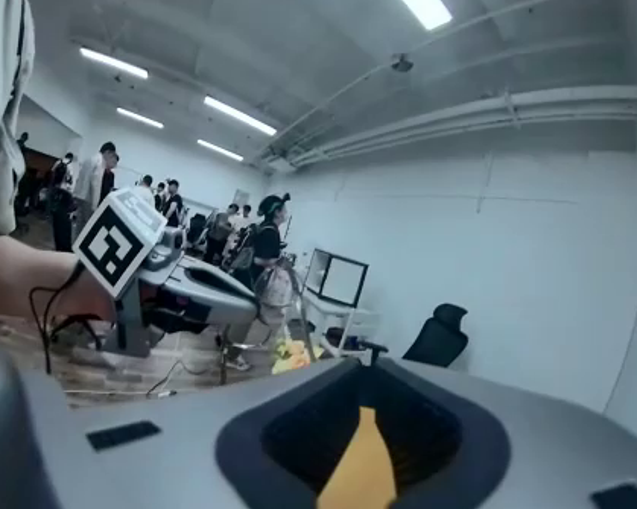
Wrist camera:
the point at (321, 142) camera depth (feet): 13.3
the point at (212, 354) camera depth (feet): 6.8
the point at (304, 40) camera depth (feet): 7.1
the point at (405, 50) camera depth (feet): 4.2
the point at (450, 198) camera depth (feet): 6.4
